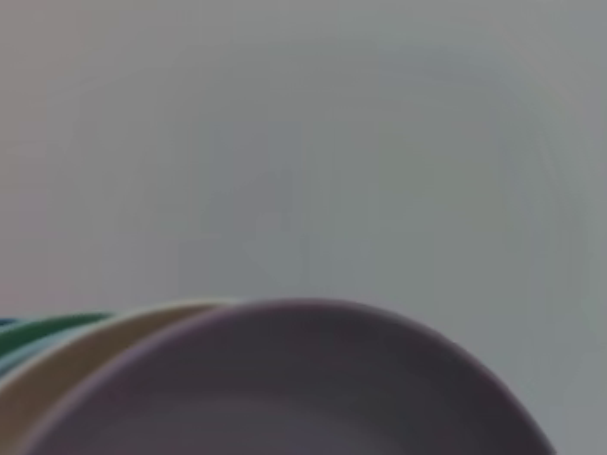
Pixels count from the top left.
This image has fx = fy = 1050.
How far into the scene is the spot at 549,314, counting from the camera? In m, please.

About 0.473 m.

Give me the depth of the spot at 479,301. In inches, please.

About 18.2 in.

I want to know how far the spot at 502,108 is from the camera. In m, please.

About 0.476 m.

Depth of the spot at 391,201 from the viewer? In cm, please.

About 45.5 cm.

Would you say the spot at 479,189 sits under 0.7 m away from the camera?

Yes.

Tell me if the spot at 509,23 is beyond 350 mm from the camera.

Yes.

